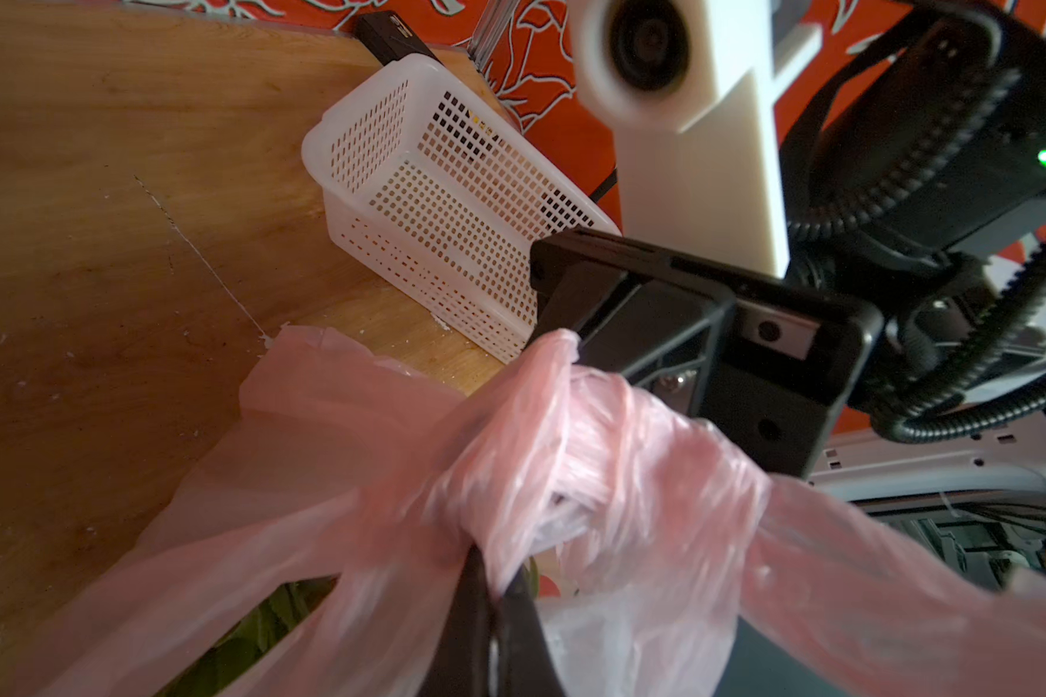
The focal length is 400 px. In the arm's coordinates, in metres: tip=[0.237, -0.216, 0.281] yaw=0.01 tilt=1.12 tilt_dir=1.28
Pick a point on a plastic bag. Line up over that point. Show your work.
Plastic bag: pixel (633, 511)
Spot straight below the gripper: (492, 563)
Offset right in the image ≈ 0.019 m
Offset up in the image ≈ 0.009 m
Image right, in the arm's axes = (cos(yaw), sin(yaw)) = (cos(0.01), sin(0.01)) = (1.000, 0.010)
Image up, in the arm's axes = (-sin(yaw), cos(yaw)) = (-0.010, 1.000)
Move = offset right · image right + offset up · image up = 0.019 · (1.000, 0.010) + 0.009 · (-0.010, 1.000) = (0.019, 0.009) m
New position = tip + move = (0.237, -0.216) + (0.019, 0.009) = (0.256, -0.207) m
Length of the move = √(0.019² + 0.009²) = 0.021 m
Lined up before the move (within 0.02 m)? 0.021 ≥ 0.02, so no
